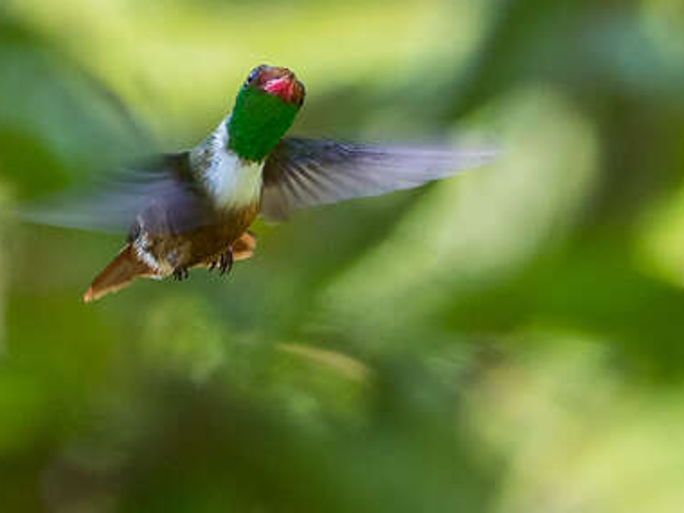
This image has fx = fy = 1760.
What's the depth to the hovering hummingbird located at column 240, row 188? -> About 33.9 centimetres.
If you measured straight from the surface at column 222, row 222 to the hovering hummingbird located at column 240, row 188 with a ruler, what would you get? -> About 0.9 centimetres.
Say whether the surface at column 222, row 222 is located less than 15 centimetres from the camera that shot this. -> No.
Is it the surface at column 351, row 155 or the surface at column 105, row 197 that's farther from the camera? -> The surface at column 351, row 155.
